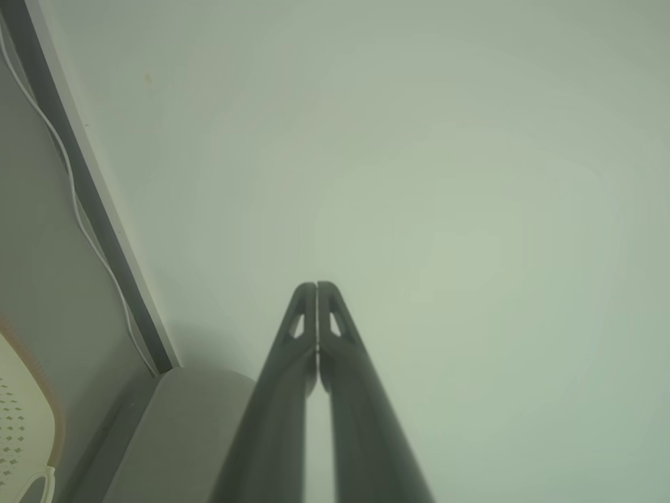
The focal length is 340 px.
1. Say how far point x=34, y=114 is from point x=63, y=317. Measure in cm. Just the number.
36.5
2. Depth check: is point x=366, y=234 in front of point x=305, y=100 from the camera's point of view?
No
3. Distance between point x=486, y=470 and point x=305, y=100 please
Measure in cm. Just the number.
121.1
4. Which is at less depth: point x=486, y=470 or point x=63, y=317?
point x=63, y=317
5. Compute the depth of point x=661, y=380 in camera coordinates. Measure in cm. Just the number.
84.1
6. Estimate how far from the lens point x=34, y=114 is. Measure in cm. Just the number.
56.0
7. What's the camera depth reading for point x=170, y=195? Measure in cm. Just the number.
66.5
